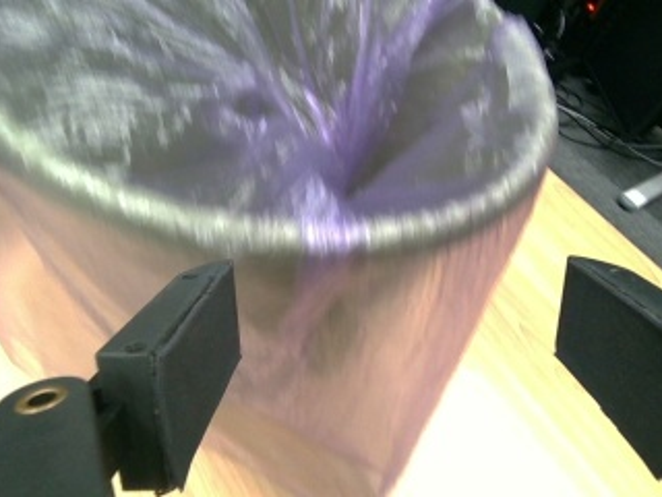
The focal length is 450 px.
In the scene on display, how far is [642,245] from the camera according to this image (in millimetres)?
1407

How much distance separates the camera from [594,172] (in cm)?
159.2

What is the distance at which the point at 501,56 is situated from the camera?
195 millimetres

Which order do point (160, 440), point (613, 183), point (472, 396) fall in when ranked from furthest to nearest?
point (613, 183), point (472, 396), point (160, 440)

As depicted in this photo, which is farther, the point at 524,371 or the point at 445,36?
the point at 524,371

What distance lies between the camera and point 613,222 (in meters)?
1.44

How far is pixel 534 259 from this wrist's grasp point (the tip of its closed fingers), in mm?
328

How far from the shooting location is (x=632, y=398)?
7.3cm

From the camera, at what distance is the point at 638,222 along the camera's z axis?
1.47 metres

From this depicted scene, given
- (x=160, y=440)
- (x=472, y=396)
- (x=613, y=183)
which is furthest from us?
(x=613, y=183)

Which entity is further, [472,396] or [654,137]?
[654,137]

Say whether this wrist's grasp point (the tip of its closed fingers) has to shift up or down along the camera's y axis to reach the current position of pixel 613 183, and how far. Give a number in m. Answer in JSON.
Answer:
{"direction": "up", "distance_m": 0.245}

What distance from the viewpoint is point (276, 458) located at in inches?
10.38

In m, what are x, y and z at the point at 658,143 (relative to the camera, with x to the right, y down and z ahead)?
(1.292, -0.412, 1.682)

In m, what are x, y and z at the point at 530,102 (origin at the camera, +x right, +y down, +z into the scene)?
(0.081, -0.059, 0.176)

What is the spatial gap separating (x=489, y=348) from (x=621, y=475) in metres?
0.12

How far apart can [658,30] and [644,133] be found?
1.112 feet

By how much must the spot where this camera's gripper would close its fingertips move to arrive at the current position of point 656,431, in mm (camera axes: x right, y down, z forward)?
(35, 22, -44)

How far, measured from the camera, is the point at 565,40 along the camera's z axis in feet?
5.73

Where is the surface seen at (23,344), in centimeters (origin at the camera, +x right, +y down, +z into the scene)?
(-18.1, 5.7, 27.7)

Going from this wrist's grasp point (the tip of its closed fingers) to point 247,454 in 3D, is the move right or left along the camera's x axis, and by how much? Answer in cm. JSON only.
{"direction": "left", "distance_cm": 6.4}

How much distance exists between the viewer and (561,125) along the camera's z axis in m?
1.74

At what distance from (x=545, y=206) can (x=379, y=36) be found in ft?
0.97

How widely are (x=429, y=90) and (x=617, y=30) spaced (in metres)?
1.90

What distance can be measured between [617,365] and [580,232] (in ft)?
1.32

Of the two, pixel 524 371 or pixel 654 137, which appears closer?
pixel 524 371

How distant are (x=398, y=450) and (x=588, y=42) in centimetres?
206.4
